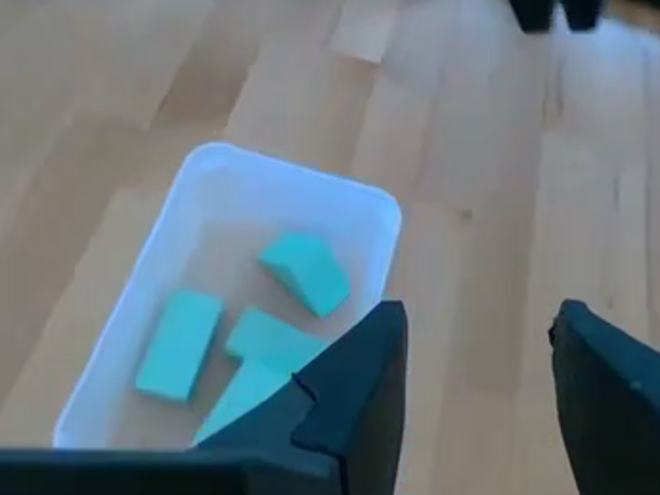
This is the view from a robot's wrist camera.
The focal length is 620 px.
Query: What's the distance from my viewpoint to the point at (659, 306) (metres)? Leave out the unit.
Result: 0.444
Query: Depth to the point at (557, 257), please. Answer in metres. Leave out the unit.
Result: 0.454
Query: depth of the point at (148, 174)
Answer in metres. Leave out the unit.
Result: 0.436
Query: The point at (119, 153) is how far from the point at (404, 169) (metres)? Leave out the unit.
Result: 0.200
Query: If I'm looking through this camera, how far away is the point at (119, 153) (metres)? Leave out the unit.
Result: 0.440
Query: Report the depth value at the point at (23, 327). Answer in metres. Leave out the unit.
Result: 0.377
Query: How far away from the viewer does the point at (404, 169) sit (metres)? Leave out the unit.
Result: 0.470
